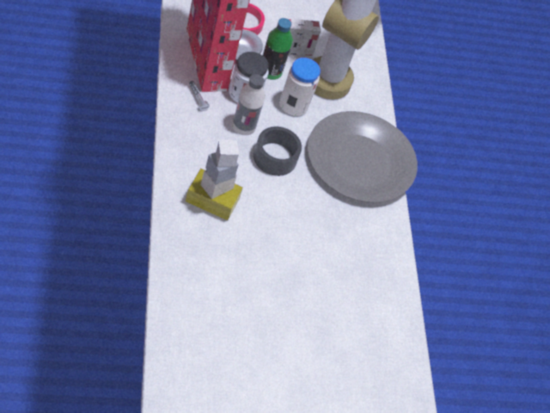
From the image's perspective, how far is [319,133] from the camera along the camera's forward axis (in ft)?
6.465

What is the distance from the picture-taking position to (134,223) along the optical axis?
9.275 ft

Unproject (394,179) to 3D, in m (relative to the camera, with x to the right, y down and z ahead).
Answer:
(0.255, -0.058, 1.953)

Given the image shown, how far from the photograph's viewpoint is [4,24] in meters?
3.173

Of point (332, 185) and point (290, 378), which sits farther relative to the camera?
point (332, 185)

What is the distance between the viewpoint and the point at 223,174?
172.5cm

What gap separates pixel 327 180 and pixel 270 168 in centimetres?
12.3

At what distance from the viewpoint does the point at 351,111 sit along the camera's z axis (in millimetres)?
2019

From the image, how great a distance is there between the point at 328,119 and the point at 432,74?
1.589 meters

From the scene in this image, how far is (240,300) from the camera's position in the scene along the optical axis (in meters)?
1.719

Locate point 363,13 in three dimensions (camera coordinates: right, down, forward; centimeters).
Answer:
(18.1, -39.6, 187.7)

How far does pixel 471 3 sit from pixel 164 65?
211.0cm

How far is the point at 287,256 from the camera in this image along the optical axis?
5.893 feet

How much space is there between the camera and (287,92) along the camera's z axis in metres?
1.959

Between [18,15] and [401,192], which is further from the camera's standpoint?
[18,15]

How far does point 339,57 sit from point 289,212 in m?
0.370

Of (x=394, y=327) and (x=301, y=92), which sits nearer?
(x=394, y=327)
